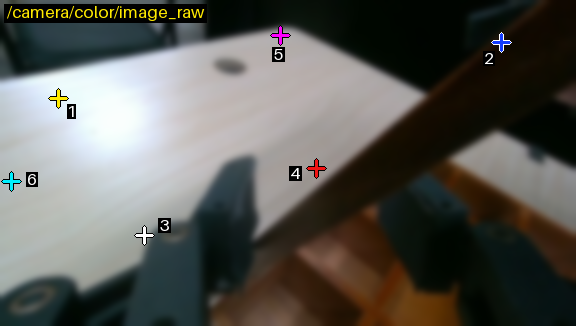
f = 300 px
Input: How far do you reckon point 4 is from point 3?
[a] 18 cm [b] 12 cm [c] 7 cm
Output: a
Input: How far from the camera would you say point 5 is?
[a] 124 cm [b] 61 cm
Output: b
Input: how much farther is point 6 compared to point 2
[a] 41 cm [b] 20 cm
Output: b
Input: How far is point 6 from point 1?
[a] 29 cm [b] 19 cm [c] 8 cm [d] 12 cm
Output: d
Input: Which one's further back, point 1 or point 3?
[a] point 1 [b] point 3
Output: a
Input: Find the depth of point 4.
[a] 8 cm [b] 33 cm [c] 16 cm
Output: b
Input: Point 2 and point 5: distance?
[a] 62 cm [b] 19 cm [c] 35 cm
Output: a
